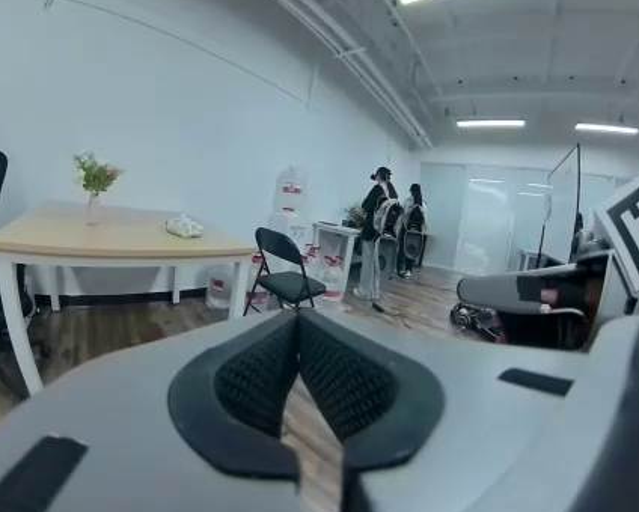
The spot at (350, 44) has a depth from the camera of 1.66 m.
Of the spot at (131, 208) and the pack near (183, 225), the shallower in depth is the pack near (183, 225).
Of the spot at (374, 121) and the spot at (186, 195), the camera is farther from the spot at (374, 121).
